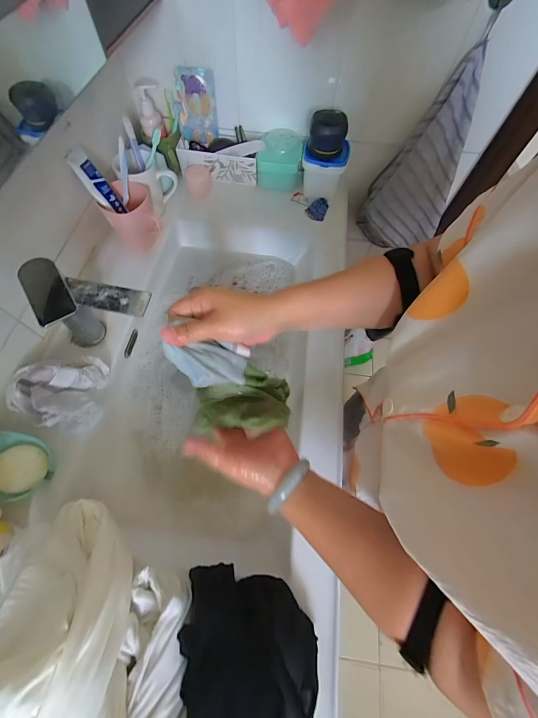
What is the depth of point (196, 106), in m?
0.66
